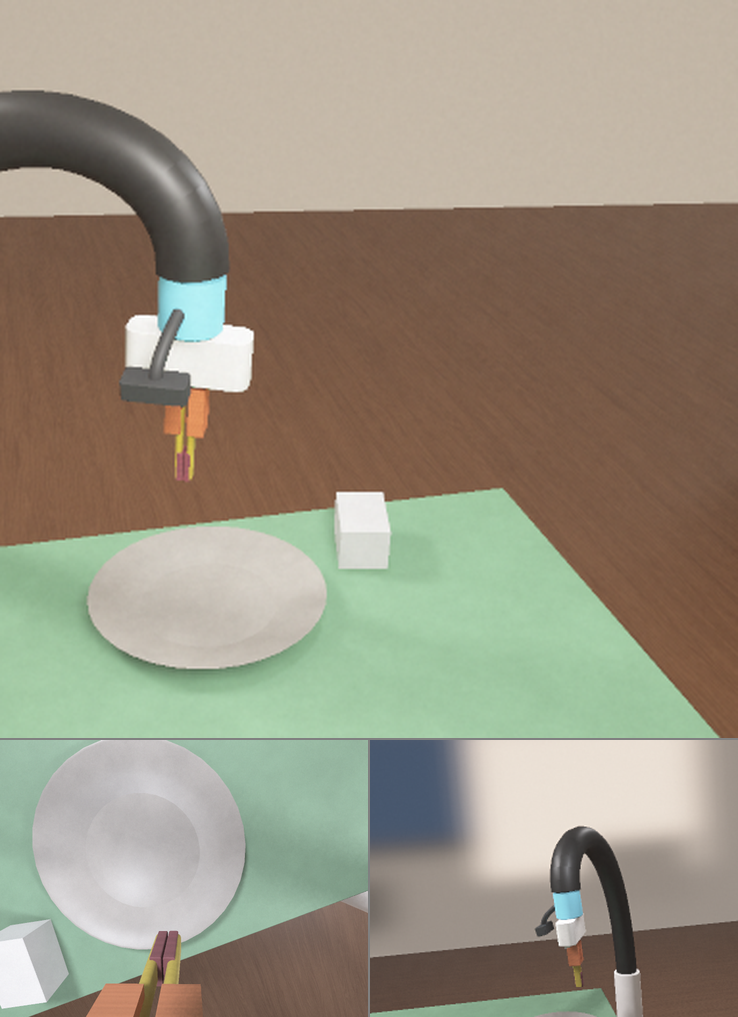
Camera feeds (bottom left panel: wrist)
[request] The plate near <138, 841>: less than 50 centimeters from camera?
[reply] yes
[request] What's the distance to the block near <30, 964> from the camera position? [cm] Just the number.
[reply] 23.2
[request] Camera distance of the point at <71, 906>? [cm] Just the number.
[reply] 25.3
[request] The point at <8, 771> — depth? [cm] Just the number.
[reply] 23.1
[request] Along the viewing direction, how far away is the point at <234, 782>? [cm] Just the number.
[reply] 23.9
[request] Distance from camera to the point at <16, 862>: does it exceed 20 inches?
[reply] no
